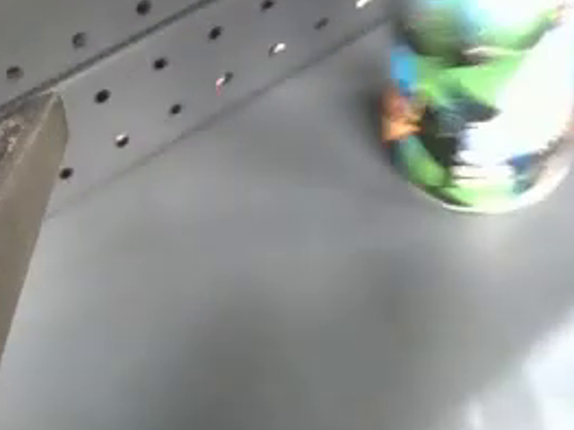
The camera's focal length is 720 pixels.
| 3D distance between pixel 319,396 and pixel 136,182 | 4.4 inches. |
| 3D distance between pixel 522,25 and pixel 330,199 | 4.0 inches. |
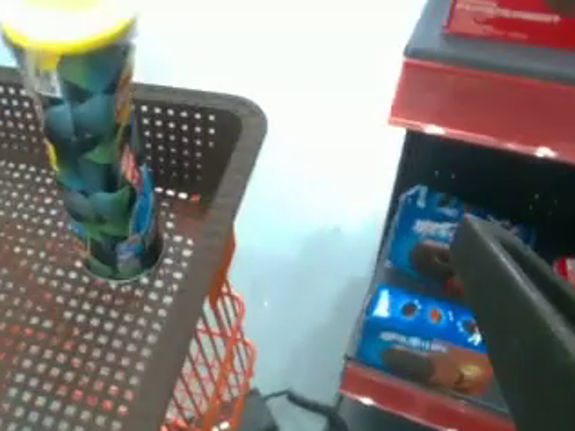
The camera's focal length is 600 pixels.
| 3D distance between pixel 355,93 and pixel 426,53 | 56.0 inches. |
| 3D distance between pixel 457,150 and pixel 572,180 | 4.8 inches. |
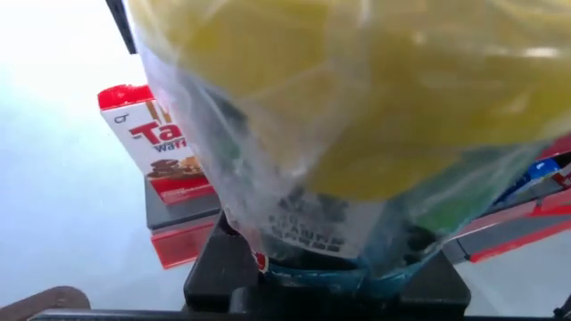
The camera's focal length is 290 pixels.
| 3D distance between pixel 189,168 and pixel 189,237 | 2.9 inches. |
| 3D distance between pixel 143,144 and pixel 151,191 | 3.7 inches. |
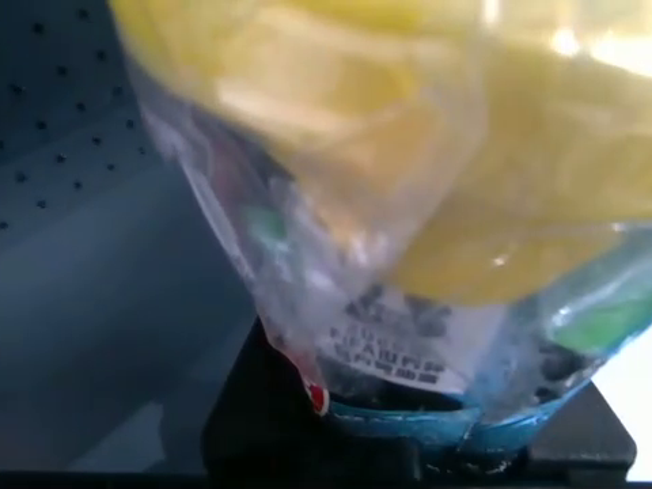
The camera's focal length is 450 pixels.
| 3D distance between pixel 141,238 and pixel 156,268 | 1.1 inches. |
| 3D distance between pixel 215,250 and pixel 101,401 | 4.4 inches. |
